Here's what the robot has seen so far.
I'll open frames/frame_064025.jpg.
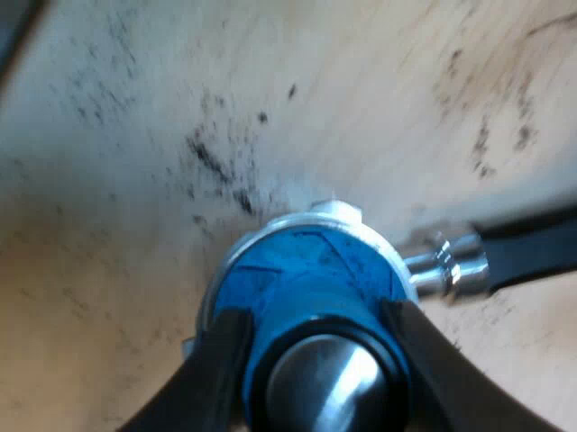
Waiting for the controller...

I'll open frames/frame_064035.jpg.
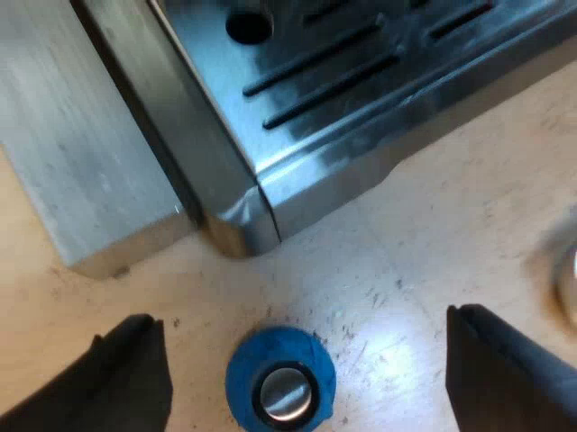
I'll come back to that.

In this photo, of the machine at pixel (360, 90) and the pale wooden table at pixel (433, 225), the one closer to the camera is the machine.
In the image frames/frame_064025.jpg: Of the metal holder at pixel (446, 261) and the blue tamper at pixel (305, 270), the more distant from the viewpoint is the metal holder.
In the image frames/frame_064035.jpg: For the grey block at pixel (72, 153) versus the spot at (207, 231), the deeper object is the spot at (207, 231).
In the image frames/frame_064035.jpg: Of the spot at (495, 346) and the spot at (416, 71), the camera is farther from the spot at (416, 71).
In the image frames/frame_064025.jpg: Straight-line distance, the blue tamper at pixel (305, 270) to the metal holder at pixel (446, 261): 2.9 inches.
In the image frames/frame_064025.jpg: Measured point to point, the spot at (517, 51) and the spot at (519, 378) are 4.7 inches apart.
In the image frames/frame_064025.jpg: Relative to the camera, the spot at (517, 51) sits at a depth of 7.8 inches.
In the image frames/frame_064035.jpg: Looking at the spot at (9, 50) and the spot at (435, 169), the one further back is the spot at (435, 169).
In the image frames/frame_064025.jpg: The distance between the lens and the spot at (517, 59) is 7.8 inches.
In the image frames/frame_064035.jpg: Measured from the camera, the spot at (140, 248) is 9.5 inches away.
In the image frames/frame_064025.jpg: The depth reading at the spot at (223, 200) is 7.2 inches.
